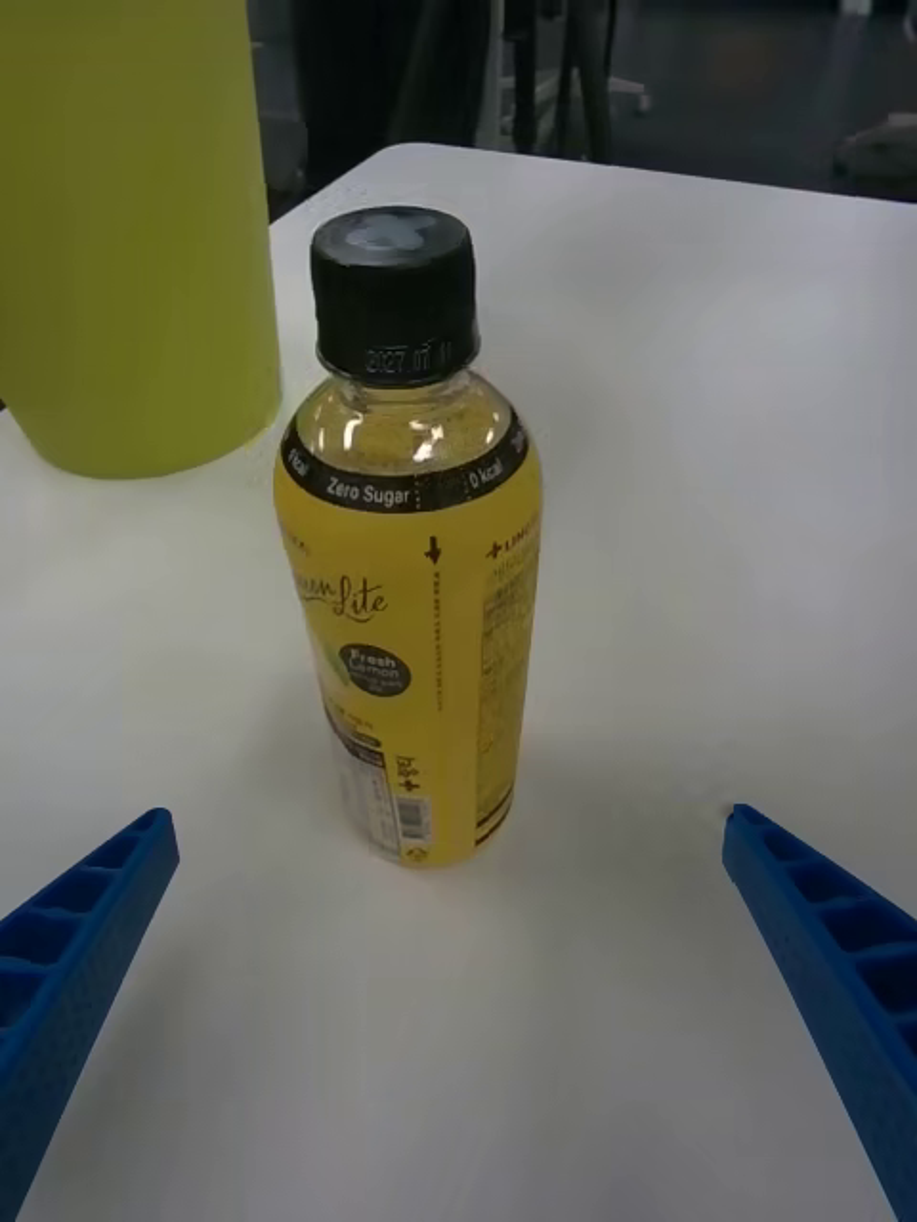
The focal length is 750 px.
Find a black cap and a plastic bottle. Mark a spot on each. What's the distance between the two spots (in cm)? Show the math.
Black cap: at (396, 294), depth ≈ 12.9 cm
Plastic bottle: at (409, 516), depth ≈ 14.9 cm
Gap in the image plane ≈ 3.6 cm
Depth gap = 14.9 − 12.9 = 2.0 cm
Total distance = √(gap in the image plane² + depth gap²) = √(3.6² + 2.0²) = 4.1 cm
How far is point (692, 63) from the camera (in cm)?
364.1
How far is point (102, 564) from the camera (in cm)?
37.5
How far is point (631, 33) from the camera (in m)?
4.10
